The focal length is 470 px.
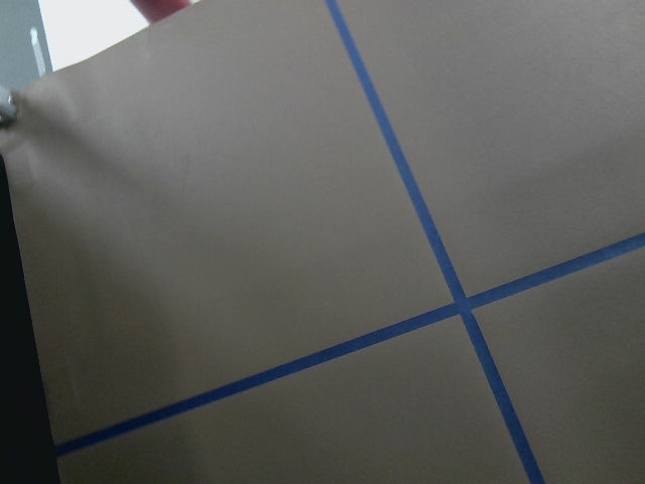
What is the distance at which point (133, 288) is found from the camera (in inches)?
17.72

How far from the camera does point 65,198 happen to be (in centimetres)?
49.1

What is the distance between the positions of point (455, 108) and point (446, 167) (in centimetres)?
5.6

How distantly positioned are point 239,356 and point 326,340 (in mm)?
79

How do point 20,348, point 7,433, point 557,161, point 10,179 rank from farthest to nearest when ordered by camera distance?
point 10,179 > point 20,348 > point 7,433 > point 557,161

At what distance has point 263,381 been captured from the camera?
1.324 ft

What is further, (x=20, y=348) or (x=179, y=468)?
(x=20, y=348)

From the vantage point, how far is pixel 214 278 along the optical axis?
0.434 meters

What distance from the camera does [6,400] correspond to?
42.4 centimetres

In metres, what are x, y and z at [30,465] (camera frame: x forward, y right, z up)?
(0.416, -0.261, -0.197)

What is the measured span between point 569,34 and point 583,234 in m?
0.179

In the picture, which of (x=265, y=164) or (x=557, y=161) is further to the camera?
(x=265, y=164)

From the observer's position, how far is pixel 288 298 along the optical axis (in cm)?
41.4

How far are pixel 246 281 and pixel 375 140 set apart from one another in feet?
0.570

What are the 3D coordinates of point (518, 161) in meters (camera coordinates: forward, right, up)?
(0.394, 0.164, 0.070)

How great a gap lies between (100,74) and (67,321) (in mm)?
269

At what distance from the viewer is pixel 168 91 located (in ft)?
1.606

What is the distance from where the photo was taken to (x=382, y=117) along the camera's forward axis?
430mm

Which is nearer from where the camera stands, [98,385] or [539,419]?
[539,419]

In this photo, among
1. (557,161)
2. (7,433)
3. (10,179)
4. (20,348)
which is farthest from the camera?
(10,179)

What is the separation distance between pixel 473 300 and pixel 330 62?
261mm

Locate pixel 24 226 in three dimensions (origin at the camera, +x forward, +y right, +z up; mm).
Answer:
(495, -316, 20)

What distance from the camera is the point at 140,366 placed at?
432mm
